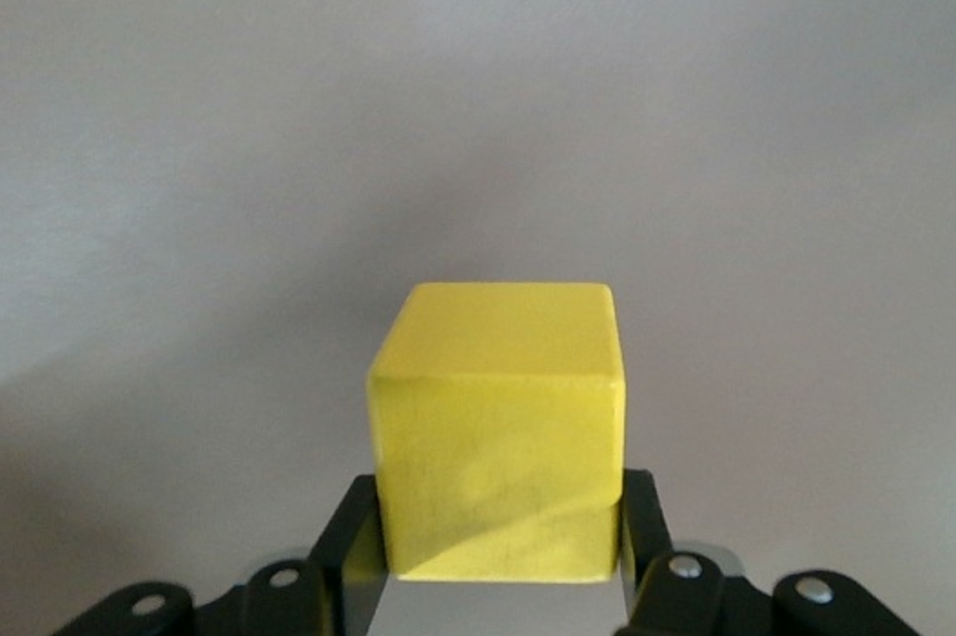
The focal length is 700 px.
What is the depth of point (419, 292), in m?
0.166
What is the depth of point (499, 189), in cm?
33.3
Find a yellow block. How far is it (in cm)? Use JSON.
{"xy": [497, 379], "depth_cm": 12.7}
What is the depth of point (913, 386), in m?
0.382
